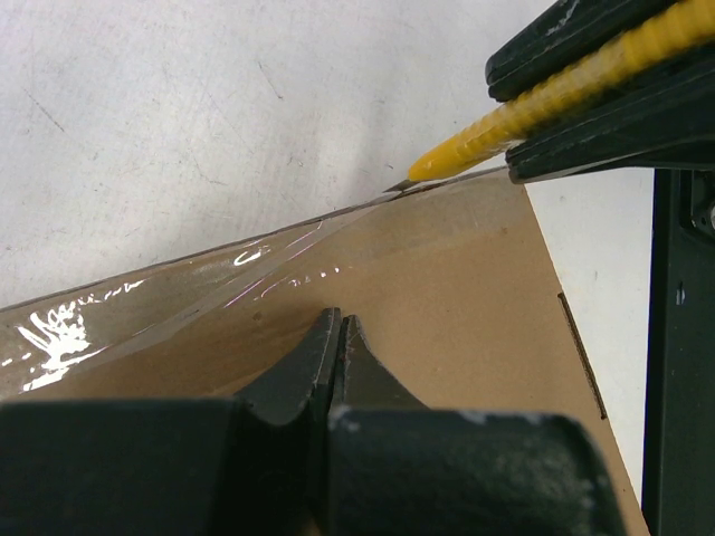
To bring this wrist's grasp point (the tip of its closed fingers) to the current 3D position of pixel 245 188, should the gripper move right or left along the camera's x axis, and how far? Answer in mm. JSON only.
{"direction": "left", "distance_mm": 48}

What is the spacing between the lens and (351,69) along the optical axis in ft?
0.801

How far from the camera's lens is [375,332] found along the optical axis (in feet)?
0.688

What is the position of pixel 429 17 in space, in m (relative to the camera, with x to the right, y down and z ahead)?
(0.047, -0.160, 0.273)

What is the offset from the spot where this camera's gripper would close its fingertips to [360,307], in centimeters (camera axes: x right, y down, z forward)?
(0.7, -0.1, 6.0)

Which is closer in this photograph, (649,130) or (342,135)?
(649,130)

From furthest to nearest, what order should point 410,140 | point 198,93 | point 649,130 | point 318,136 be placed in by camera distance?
point 410,140 → point 318,136 → point 198,93 → point 649,130

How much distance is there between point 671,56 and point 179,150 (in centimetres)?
18.3

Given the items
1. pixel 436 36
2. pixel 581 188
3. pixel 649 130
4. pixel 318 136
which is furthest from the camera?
pixel 581 188

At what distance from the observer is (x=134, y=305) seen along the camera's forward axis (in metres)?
0.178

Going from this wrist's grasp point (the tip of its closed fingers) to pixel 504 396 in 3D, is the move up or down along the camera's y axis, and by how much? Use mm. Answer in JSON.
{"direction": "down", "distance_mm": 50}

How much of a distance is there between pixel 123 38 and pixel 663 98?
0.213 metres

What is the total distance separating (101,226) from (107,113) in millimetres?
51

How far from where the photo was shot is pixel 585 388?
0.266 m

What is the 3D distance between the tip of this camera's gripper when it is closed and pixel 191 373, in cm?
7.4

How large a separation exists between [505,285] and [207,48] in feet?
0.653

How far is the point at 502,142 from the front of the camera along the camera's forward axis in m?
0.130

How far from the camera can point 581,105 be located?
0.355 feet

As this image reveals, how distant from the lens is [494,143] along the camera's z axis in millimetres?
132

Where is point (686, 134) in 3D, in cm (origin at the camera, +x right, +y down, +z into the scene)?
(6.8, -2.8, 8.9)

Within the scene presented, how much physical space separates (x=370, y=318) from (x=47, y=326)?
0.132 m

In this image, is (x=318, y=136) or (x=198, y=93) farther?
(x=318, y=136)

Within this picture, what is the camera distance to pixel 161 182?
0.195 meters

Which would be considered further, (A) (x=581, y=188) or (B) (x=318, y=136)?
(A) (x=581, y=188)

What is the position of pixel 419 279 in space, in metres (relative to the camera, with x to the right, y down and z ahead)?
(0.033, 0.003, 0.224)

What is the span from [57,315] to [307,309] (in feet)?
0.324

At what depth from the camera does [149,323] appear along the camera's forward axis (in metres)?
0.178
